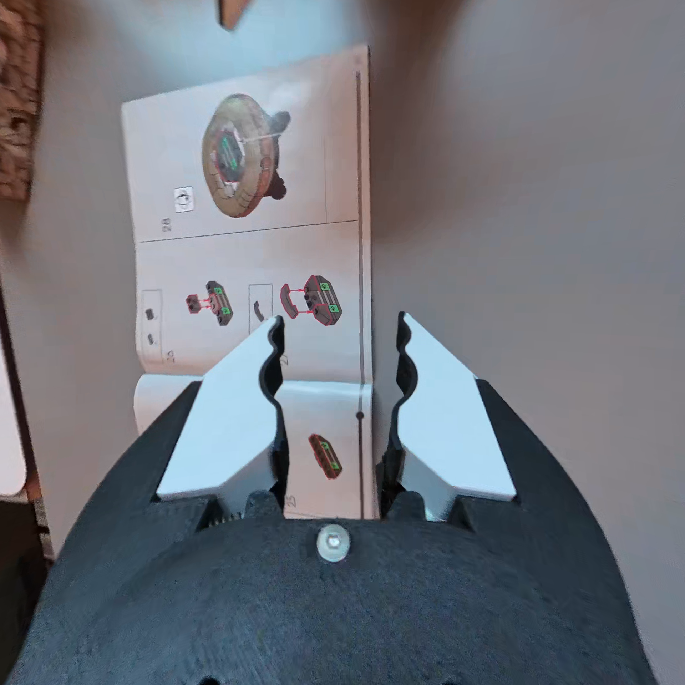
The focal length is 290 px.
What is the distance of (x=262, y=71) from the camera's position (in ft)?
0.584

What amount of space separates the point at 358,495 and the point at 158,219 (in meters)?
0.237

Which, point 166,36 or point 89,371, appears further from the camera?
point 89,371

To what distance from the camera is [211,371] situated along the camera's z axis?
3.76 inches

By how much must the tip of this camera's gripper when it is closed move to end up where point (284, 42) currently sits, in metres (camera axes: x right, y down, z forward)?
(-0.034, -0.166, 0.020)

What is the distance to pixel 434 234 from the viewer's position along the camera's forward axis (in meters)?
0.164

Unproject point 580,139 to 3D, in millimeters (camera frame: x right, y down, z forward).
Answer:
(119, -101, 143)

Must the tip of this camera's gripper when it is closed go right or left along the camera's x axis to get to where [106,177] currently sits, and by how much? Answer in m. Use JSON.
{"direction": "left", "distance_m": 0.175}

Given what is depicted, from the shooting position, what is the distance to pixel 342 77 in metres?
0.167

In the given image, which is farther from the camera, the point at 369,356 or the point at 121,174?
the point at 121,174

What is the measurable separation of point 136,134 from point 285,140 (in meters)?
0.115

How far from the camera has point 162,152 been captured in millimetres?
200

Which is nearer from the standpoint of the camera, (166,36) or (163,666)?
(163,666)

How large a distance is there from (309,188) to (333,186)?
1.6cm

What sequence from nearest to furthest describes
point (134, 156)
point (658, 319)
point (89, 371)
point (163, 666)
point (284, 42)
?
point (163, 666), point (658, 319), point (284, 42), point (134, 156), point (89, 371)

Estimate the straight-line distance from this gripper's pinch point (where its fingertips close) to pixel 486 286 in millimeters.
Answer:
83

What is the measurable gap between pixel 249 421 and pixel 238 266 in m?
0.145

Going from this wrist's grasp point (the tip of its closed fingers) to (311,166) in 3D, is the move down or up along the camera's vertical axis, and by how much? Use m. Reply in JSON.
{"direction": "up", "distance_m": 0.094}

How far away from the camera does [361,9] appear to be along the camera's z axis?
0.161m

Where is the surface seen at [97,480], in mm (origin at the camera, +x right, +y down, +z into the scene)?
(-211, 119, 248)

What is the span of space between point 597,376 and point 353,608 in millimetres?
173

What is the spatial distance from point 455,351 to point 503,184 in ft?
0.305

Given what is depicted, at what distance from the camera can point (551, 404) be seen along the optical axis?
0.520ft

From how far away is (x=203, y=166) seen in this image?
194 millimetres

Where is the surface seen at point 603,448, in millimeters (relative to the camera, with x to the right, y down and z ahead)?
(140, 57, 154)

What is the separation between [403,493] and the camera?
6.1 cm

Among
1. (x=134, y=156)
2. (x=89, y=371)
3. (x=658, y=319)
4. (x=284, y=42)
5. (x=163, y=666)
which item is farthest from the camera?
(x=89, y=371)
